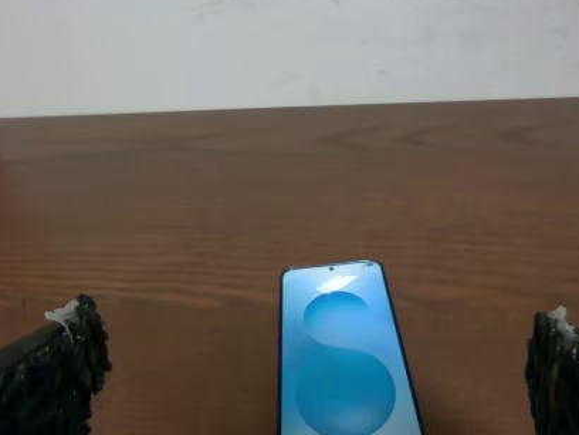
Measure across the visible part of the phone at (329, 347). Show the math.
Actual size ~ 7.2 cm
Edges: (280, 347), (402, 347)
Size in pixels = 402 - 280 = 122 px
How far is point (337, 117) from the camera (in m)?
0.58
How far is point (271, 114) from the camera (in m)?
0.60
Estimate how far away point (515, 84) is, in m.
0.58
